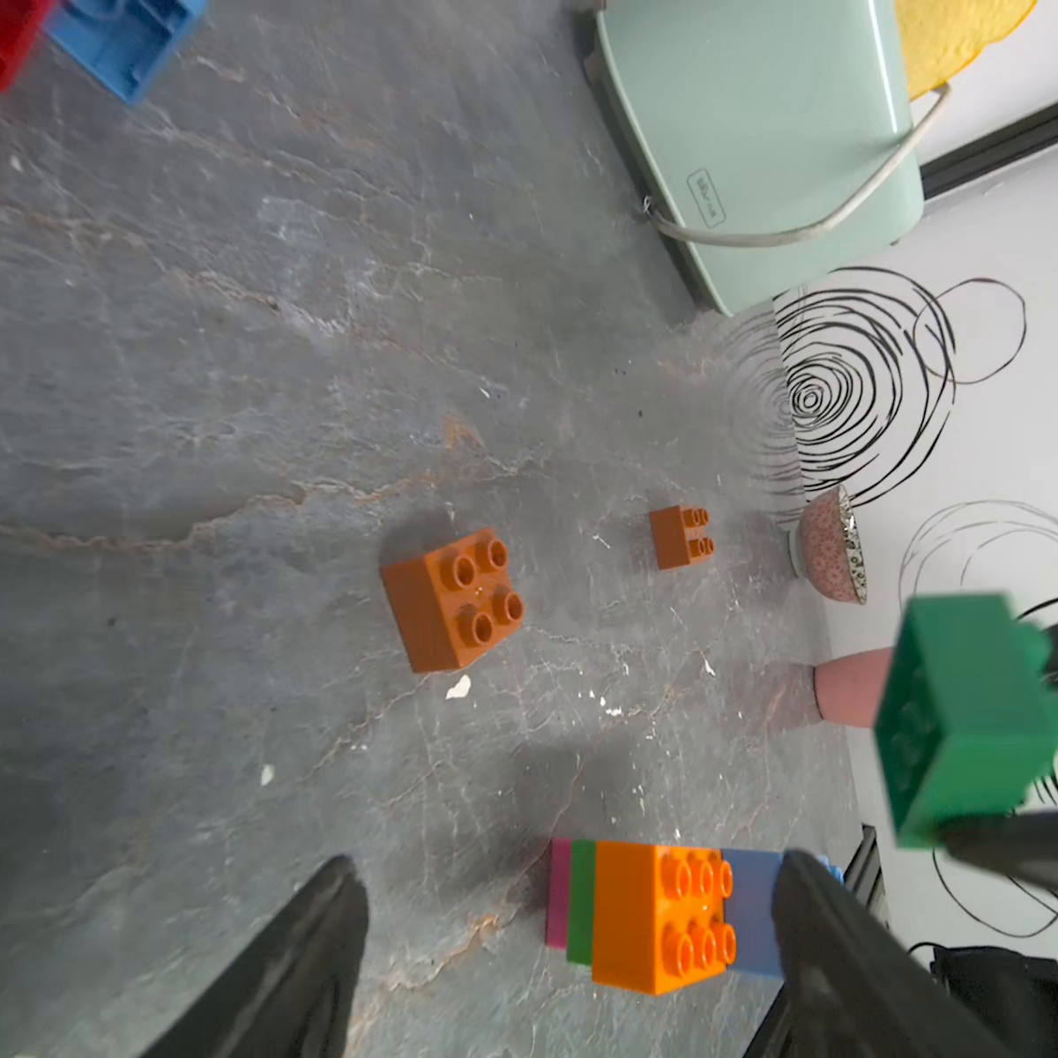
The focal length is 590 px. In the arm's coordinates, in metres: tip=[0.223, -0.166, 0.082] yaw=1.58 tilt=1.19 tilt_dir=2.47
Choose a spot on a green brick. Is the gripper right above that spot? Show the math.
Green brick: pixel (974, 725)
Spot straight below the gripper: (285, 838)
Offset right in the picture ≈ 0.048 m
Offset up in the picture ≈ 0.022 m
Picture right, in the arm's axes = (cos(yaw), sin(yaw)) = (cos(1.58), sin(1.58)) = (-0.009, 1.000)
Picture up, in the arm's axes = (-sin(yaw), cos(yaw)) = (-1.000, -0.009)
Move = offset right · picture right + offset up · picture up = 0.048 · (-0.009, 1.000) + 0.022 · (-1.000, -0.009) = (-0.022, 0.048) m
Goal = tip + move = (0.223, -0.166) + (-0.022, 0.048) = (0.201, -0.118) m
Length of the move = √((-0.022)² + 0.048²) = 0.053 m
Lined up (within 0.02 m)? 0.053 ≥ 0.02, so no
